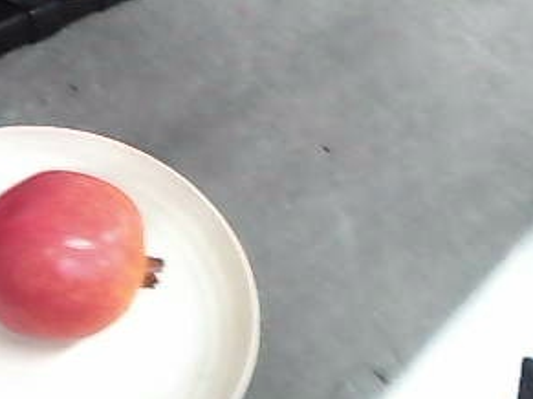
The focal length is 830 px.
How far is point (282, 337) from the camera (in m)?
0.449
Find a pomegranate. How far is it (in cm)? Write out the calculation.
Position in the image: (61, 264)
Edges: (24, 182), (97, 329)
Span in pixels = √((97 - 24)² + (329 - 182)²) = 164 px
Physical span ≈ 7.6 cm
Depth = focal length · physical span / span in pixels = 830 · 7.6 / 164 = 38.5 cm
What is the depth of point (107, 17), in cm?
57.1
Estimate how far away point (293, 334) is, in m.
0.453
